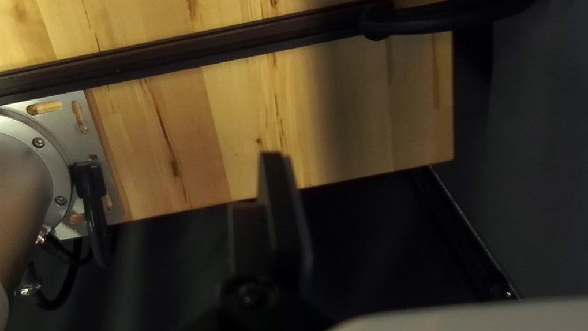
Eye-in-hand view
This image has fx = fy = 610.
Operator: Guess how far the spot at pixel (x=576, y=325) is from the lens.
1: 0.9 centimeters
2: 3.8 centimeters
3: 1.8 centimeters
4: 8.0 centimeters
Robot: 4
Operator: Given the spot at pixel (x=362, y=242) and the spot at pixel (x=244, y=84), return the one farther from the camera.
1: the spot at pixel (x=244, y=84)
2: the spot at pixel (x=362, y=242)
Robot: 2
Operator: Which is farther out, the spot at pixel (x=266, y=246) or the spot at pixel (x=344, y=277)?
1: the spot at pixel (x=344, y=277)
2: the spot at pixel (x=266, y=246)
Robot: 1
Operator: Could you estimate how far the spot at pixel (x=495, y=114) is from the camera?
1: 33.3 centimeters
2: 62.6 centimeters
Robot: 2
